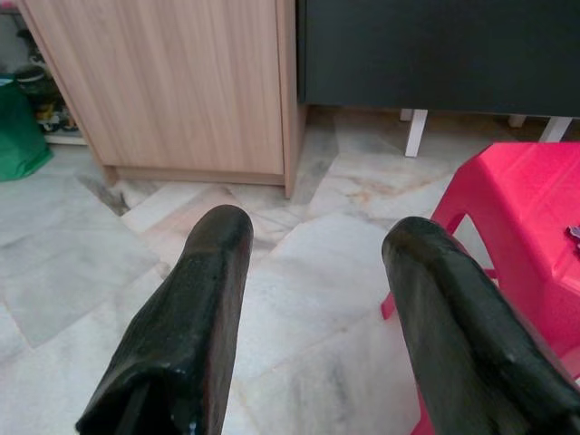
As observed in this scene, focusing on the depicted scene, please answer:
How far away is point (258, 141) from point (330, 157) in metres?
0.351

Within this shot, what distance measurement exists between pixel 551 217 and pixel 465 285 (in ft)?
1.280

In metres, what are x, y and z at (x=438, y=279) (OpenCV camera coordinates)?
(0.029, 0.012, 0.072)

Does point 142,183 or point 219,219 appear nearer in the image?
point 219,219

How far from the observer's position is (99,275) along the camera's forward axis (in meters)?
0.889

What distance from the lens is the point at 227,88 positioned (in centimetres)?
85.6

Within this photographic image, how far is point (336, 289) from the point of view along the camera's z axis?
0.849 m

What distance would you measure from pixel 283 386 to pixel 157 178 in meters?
0.732

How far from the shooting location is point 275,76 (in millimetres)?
823

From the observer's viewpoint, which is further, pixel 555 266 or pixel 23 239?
pixel 23 239

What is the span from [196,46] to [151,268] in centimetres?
52.7

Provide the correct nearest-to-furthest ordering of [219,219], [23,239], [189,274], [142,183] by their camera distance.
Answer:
1. [189,274]
2. [219,219]
3. [23,239]
4. [142,183]

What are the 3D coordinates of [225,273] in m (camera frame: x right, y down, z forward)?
(-0.013, 0.010, 0.071)

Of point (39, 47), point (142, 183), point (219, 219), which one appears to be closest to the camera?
point (219, 219)

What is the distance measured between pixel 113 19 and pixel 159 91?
172 millimetres

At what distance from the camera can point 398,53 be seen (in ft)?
2.977

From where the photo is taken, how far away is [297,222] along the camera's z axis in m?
1.009

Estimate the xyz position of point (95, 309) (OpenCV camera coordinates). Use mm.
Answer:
(-441, 204, 826)

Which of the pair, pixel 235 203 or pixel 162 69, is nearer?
pixel 162 69

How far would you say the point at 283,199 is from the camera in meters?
1.076

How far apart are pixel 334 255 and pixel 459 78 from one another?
1.815ft

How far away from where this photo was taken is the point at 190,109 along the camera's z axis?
0.906m

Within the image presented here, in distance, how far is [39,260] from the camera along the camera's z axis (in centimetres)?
92.7
